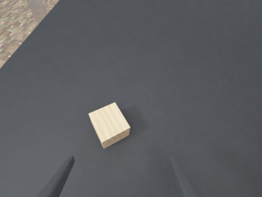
| deeper object, point [62, 118] vs the block at [109, 124] | point [62, 118] |
| deeper object, point [153, 116] vs point [40, 55] | point [40, 55] |
| deeper object, point [163, 54] vs point [170, 171] | point [163, 54] |
| deeper object, point [162, 2] vs point [233, 115] | point [162, 2] |
| Distance (point [162, 2], the block at [109, 124]) (inches) | 26.4 |
| Euclidean point [153, 116]–point [170, 171] (inches) | 4.0 |
